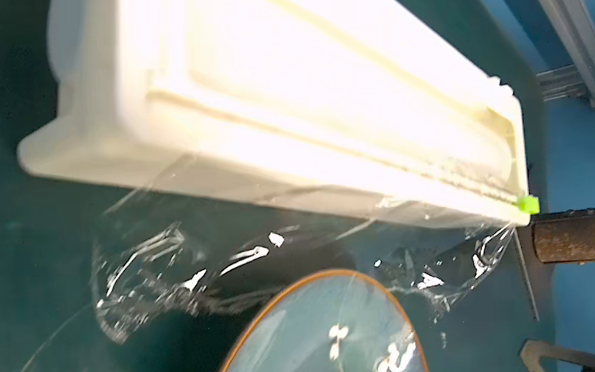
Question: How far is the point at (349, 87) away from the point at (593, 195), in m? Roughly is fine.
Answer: 0.65 m.

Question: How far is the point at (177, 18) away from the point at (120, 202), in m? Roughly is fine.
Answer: 0.09 m.

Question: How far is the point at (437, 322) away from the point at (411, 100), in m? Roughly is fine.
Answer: 0.21 m.

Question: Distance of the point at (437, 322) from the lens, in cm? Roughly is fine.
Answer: 40 cm.

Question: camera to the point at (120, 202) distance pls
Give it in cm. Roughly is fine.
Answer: 19 cm.

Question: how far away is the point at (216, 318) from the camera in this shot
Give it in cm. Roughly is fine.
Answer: 23 cm.

